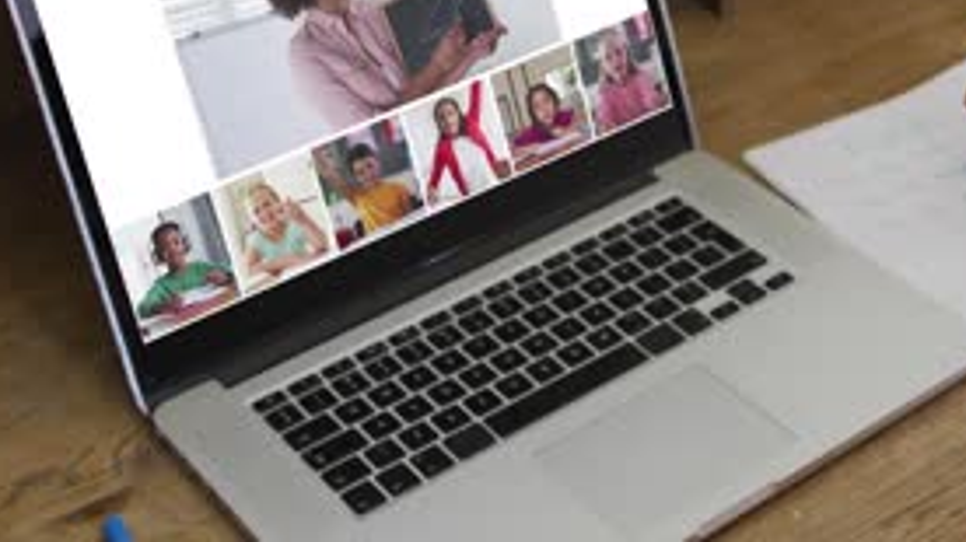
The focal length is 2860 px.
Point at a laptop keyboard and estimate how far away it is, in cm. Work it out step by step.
Pixel: (512, 354)
Opposite edges: (302, 452), (750, 250)
Span in pixels = √((750 − 302)² + (452 − 250)²) = 491 px
Physical span ≈ 23.3 cm
Depth = focal length × physical span ÷ span in pixels = 2860 × 23.3 ÷ 491 = 135.7 cm
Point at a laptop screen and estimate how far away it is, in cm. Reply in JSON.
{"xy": [348, 54], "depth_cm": 138.5}
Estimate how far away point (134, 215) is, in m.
1.319
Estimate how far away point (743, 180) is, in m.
1.474
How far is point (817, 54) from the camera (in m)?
1.626
